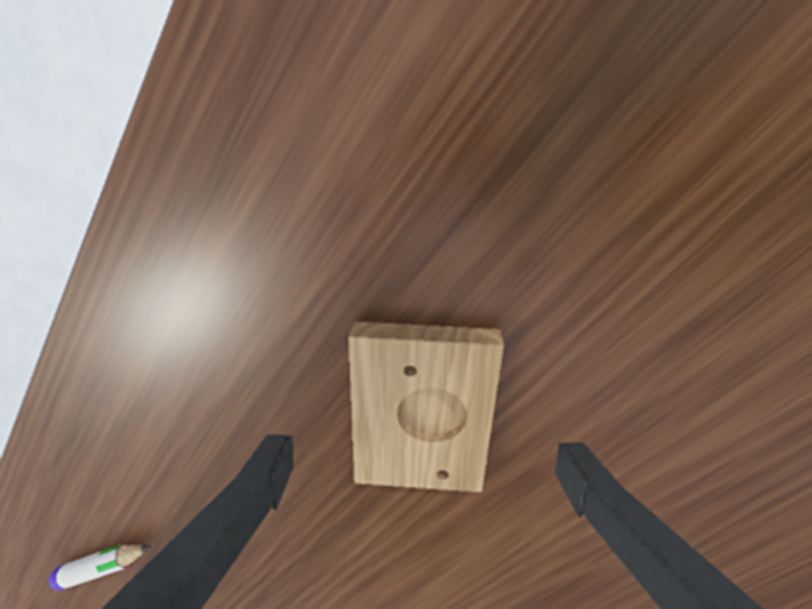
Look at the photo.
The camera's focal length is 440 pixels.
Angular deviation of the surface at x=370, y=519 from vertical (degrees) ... 90°
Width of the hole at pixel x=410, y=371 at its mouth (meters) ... 0.007 m
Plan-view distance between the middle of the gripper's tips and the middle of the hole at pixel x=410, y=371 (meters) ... 0.021 m
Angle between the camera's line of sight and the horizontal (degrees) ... 62°
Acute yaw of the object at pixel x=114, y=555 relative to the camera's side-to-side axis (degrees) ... 29°
